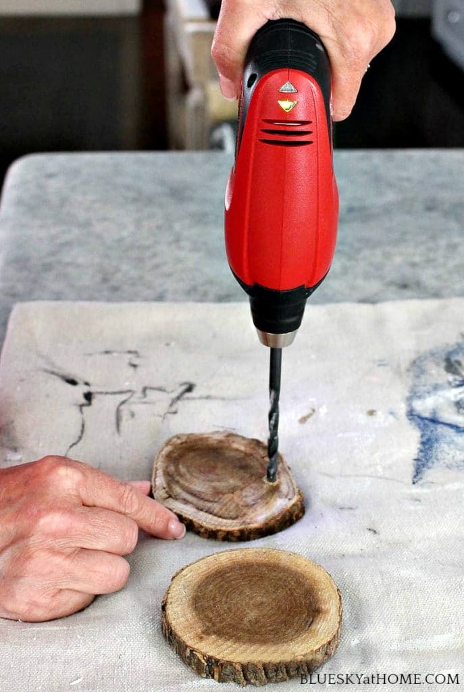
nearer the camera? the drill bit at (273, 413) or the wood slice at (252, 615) the wood slice
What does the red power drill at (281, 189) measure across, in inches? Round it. 2 inches
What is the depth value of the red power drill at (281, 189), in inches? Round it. 26 inches
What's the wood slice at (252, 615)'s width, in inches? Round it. 4 inches
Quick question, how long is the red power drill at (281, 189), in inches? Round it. 10 inches
